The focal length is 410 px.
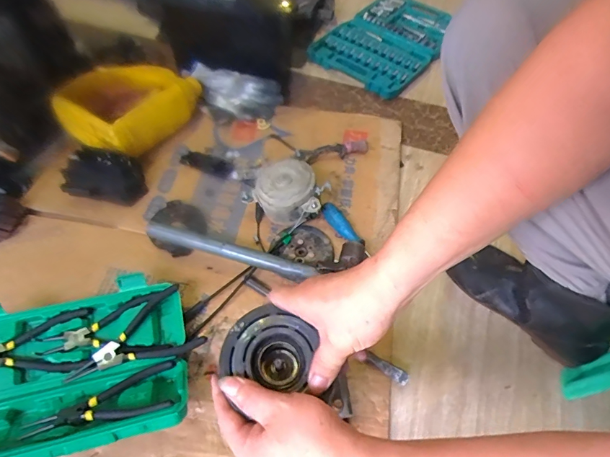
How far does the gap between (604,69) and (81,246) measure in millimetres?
701

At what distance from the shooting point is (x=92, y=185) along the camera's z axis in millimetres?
663

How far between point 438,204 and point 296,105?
68.0 cm

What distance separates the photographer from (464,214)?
0.29m

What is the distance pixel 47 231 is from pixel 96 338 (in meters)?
0.25

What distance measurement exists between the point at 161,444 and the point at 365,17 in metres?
1.11

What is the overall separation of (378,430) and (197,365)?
0.845 feet

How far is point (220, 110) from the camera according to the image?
0.85 metres

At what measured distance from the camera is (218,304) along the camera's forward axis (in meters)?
0.61

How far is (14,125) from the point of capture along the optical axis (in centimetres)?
72.7

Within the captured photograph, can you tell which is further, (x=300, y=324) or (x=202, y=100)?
(x=202, y=100)

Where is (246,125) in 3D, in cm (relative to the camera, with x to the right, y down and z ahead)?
(-12.4, -21.8, 86.0)

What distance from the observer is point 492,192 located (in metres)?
0.28

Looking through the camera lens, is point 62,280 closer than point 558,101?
No

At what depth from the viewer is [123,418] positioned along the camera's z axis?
1.468 feet

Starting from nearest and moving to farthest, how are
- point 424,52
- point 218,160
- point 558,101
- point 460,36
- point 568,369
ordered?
1. point 558,101
2. point 460,36
3. point 568,369
4. point 218,160
5. point 424,52

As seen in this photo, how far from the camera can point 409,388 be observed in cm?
56.6

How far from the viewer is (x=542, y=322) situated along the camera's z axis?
54.1cm

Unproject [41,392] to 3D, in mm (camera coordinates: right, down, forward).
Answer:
(-324, 202, 501)

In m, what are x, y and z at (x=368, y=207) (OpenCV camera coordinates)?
(0.117, -0.039, 0.749)

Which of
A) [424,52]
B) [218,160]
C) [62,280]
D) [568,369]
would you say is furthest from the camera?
[424,52]

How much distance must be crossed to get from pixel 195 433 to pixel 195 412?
25 millimetres

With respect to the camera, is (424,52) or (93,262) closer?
(93,262)
